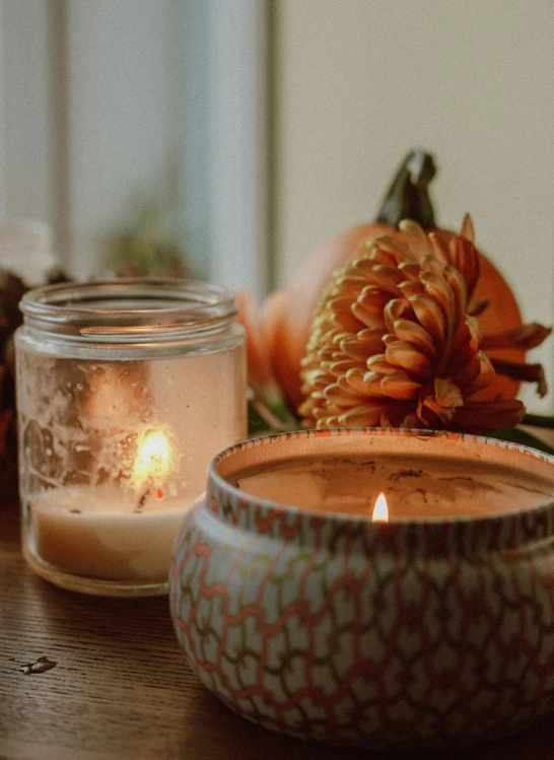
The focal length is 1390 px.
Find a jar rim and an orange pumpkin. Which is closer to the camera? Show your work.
Jar rim: at (129, 307), depth ≈ 50.8 cm
Orange pumpkin: at (345, 249), depth ≈ 59.4 cm
Comparison: 50.8 < 59.4
Closer to the camera: jar rim
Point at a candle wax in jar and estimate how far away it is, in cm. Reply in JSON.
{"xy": [107, 532], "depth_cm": 45.0}
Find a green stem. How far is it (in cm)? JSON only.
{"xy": [410, 193], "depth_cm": 57.7}
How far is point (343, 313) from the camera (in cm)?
45.1
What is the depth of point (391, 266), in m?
0.445
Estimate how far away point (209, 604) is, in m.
0.358
